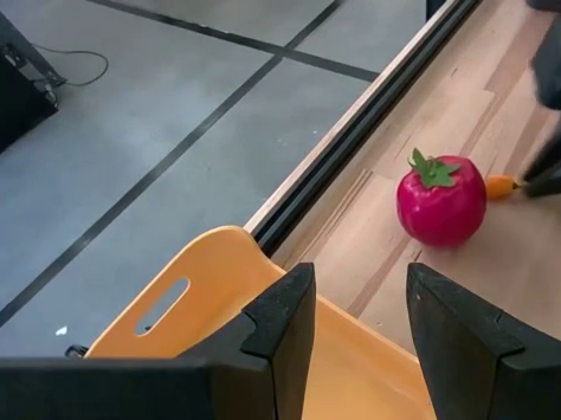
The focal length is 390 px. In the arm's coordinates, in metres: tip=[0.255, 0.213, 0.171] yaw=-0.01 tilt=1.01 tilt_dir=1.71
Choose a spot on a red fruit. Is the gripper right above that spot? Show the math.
Red fruit: at (442, 188)
Going straight down, the gripper lands at: (412, 405)
Error right in the image ≈ 0.040 m
Error up in the image ≈ 0.123 m
Image right, in the arm's axes = (cos(yaw), sin(yaw)) = (cos(-0.01), sin(-0.01)) = (1.000, -0.010)
Image up, in the arm's axes = (-sin(yaw), cos(yaw)) = (0.010, 1.000)
Move = error right · image right + error up · image up = 0.040 · (1.000, -0.010) + 0.123 · (0.010, 1.000) = (0.041, 0.123) m
Goal = tip + move = (0.255, 0.213) + (0.041, 0.123) = (0.296, 0.336) m
Distance to move = √(0.041² + 0.123²) = 0.130 m
Lined up (within 0.02 m)? 0.130 ≥ 0.02, so no
